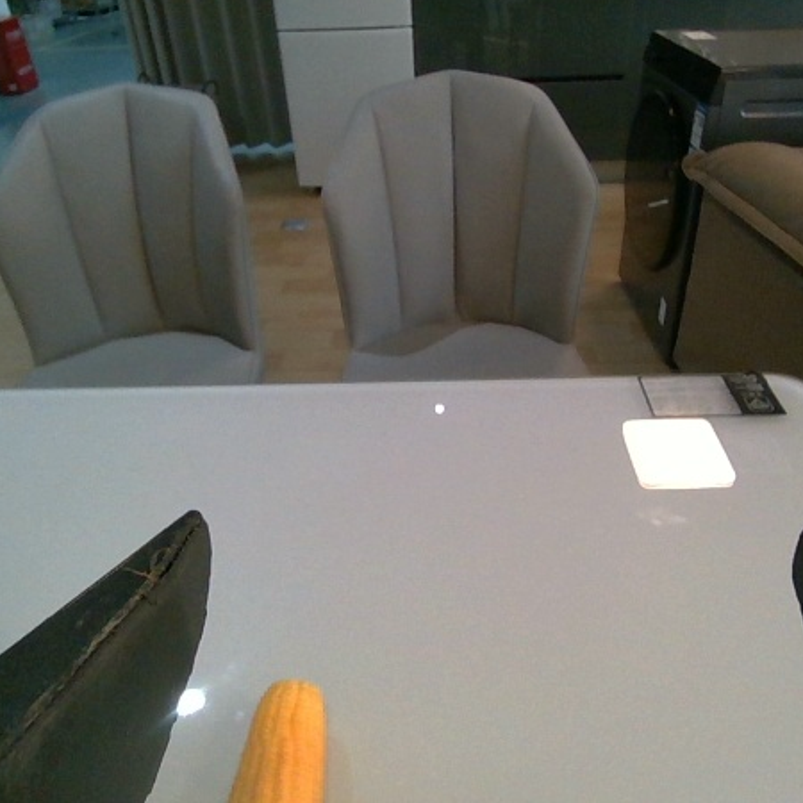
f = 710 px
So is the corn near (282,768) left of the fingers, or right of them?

left

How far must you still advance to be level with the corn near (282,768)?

~5.5 in

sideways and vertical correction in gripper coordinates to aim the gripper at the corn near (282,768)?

left by 3.6 in / down by 11.2 in

